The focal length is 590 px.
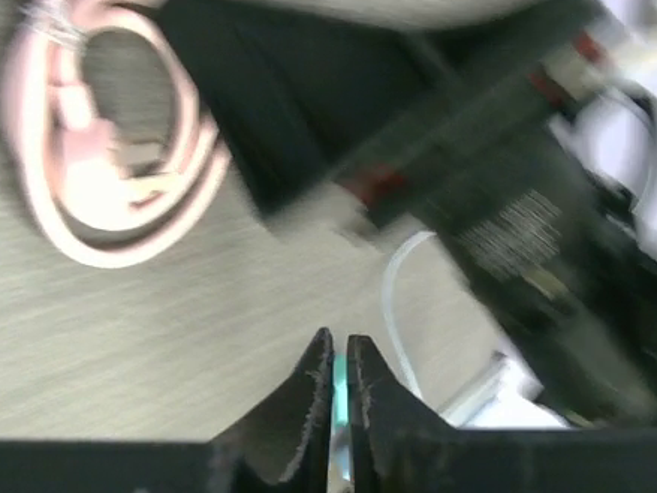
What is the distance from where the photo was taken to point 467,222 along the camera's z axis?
0.605ft

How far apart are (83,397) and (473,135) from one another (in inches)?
8.41

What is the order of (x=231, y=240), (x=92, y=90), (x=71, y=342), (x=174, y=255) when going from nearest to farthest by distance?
(x=92, y=90) < (x=71, y=342) < (x=174, y=255) < (x=231, y=240)

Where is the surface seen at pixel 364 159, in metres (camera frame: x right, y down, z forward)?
(0.010, -0.023, 0.155)

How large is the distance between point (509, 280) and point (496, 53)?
77mm

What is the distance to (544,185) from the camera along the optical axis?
6.99 inches

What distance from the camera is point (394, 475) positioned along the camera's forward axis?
0.039 metres

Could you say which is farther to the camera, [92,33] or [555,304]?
[92,33]

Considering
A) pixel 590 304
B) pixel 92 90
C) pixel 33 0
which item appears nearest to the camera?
pixel 590 304

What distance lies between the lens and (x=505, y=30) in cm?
13.9

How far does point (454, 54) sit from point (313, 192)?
0.051m

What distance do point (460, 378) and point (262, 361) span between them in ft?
1.311

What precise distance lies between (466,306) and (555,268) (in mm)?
468

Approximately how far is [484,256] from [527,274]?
0.015 meters

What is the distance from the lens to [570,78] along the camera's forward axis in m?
0.153

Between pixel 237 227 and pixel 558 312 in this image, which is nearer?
pixel 558 312

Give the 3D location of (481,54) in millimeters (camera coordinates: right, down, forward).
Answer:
(37, -46, 142)

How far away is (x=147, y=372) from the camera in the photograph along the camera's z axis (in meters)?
0.299

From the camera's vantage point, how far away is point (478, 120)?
153 millimetres

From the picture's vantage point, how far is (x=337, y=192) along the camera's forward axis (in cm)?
16.7

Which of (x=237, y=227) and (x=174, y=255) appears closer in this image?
(x=174, y=255)

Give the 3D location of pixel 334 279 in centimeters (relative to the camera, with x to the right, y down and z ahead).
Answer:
(0.5, 2.3, 41.1)

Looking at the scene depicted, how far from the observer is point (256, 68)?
0.540 ft
